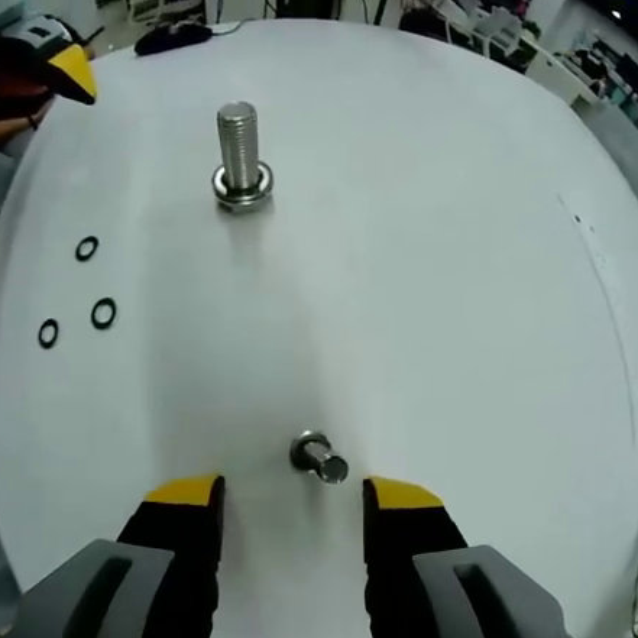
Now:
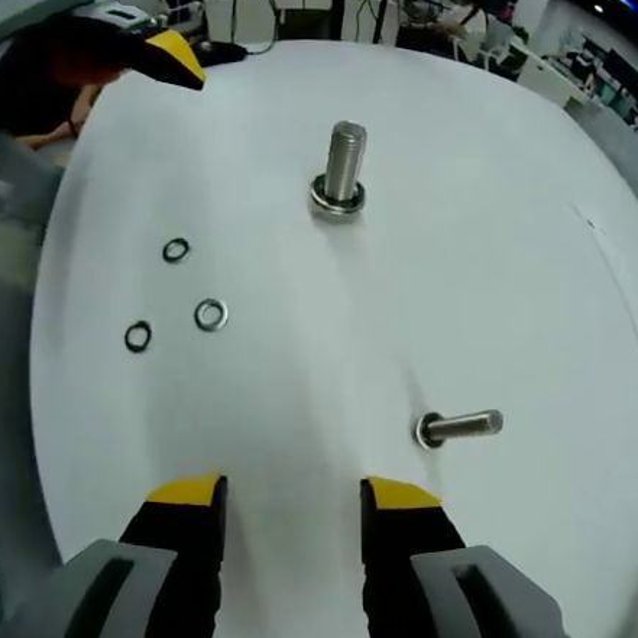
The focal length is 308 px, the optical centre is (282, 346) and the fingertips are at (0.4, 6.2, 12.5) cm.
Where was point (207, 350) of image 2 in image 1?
[103, 348]
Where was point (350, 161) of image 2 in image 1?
[243, 147]
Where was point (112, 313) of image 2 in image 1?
[31, 311]
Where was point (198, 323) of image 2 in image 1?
[94, 322]
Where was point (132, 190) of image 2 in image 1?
[65, 187]
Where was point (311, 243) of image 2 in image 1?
[211, 237]
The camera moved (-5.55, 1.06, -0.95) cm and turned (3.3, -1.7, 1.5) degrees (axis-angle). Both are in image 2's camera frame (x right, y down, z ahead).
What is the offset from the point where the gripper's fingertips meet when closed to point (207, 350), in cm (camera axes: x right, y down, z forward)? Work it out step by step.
Same point in image 1: (103, 348)
Lens distortion: too large to triangulate
Depth ≈ 16.0 cm
Right of the camera = (x - centre x) * depth / focal length = (207 - 282) * 16.0 / 308 = -3.9 cm
Down from the camera = (y - centre y) * depth / focal length = (350 - 346) * 16.0 / 308 = 0.2 cm
From the fingertips = (right, down, depth) - fingertips = (-3.9, 0.2, 16.0) - (0.4, 6.2, 12.5) = (-4.3, -6.0, 3.5) cm
If I closed now, would that point be between the fingertips? no
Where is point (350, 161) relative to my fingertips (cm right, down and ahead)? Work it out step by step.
Same point in image 1: (243, 147)
Lens distortion: too large to triangulate
Depth ≈ 14.3 cm
Right of the camera ≈ 3.7 cm
Down from the camera ≈ -10.1 cm
From the fingertips = (right, down, depth) - fingertips = (3.7, -10.1, 14.3) - (0.4, 6.2, 12.5) = (3.3, -16.3, 1.8) cm
If I closed now, would that point be between the fingertips? no
